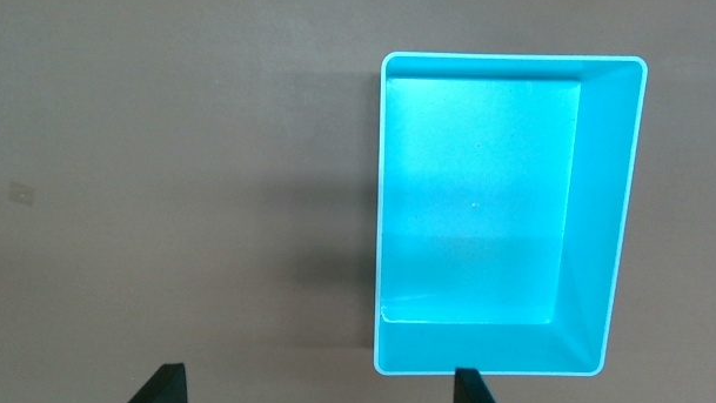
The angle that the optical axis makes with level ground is 79 degrees.
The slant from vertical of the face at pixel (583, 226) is 3 degrees.
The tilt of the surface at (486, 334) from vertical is 3 degrees.
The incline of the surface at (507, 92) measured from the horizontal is 0 degrees.
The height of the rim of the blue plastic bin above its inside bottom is 99mm.
